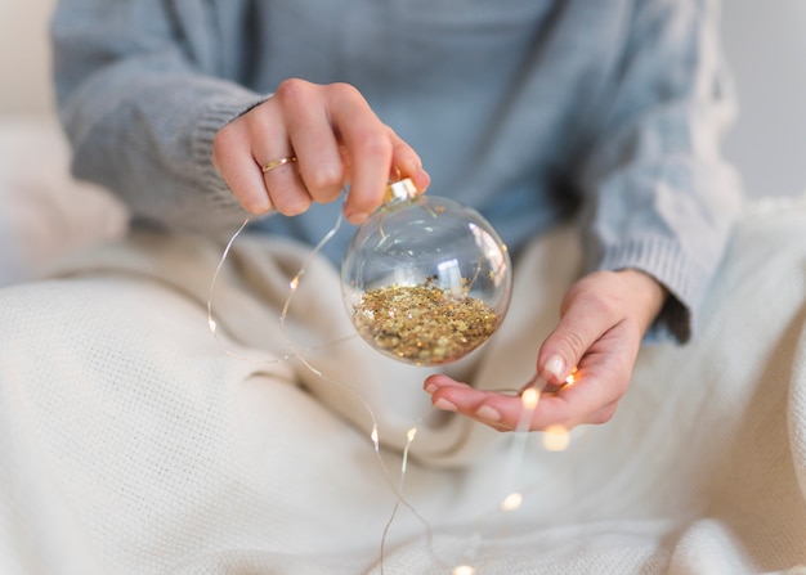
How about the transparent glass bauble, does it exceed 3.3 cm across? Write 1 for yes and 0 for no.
1
